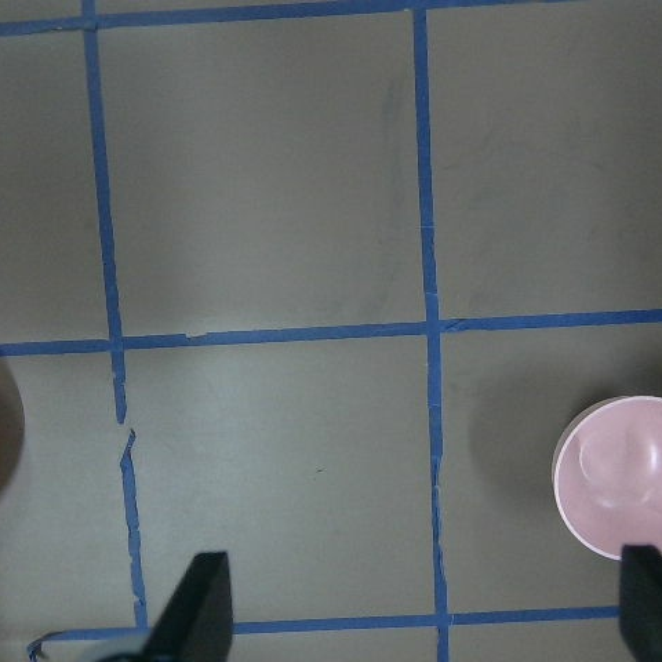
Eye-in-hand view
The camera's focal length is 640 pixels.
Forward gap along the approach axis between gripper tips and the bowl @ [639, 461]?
Roughly 32.9 centimetres

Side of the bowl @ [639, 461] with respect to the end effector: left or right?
Right

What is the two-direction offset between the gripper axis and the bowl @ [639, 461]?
19.0 centimetres right and 7.6 centimetres down

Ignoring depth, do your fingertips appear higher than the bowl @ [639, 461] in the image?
No

